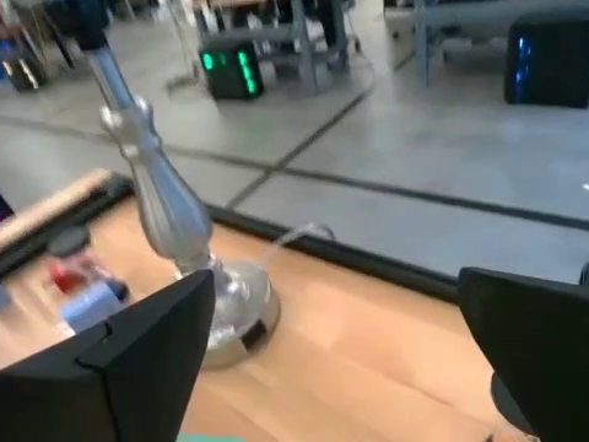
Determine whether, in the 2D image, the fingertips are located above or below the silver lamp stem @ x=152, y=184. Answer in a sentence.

The fingertips appear below the silver lamp stem @ x=152, y=184 in the 2D image.

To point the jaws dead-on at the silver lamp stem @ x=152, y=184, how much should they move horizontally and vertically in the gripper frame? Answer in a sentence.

Move the gripper 5.3 in to the left and 1.3 in down.

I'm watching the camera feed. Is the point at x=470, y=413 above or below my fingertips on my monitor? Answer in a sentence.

In the photo, the point at x=470, y=413 is below the fingertips.

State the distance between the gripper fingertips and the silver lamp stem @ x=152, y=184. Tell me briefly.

That's about 10.3 in.

